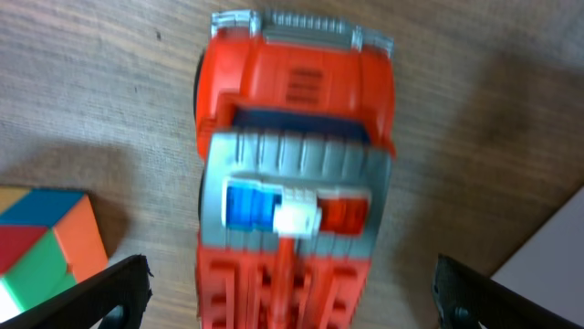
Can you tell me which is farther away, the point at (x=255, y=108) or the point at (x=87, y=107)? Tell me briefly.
The point at (x=87, y=107) is further away.
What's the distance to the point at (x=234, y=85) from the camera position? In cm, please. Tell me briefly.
It's about 7 cm away.
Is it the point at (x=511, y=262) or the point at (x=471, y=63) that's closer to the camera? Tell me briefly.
The point at (x=471, y=63) is nearer the lens.
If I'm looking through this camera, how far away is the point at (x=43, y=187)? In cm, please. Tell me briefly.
Close to 14 cm.
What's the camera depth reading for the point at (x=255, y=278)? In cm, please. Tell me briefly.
Estimated at 7 cm.
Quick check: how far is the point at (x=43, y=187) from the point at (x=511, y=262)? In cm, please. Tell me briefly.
Around 25 cm, point to point.
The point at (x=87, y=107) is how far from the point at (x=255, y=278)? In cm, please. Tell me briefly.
It comes to 10 cm.
